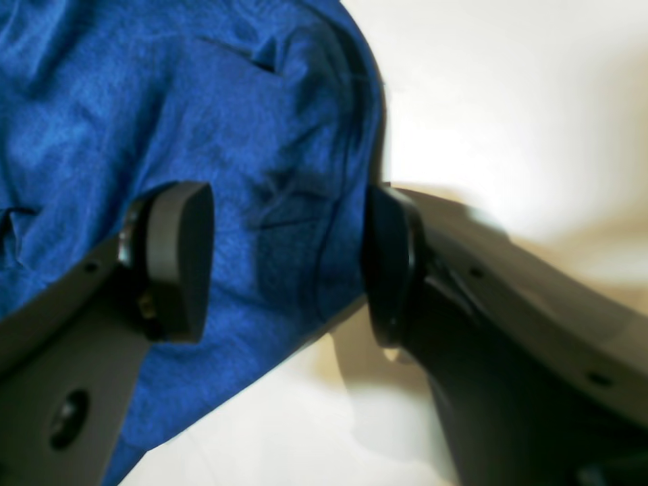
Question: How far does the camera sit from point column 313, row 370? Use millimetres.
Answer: 137

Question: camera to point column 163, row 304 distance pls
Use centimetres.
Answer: 8.2

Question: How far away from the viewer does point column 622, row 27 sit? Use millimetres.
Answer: 87

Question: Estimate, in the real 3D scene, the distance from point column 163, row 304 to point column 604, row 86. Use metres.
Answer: 0.112

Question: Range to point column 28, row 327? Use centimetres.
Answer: 5.7

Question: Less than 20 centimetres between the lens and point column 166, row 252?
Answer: yes

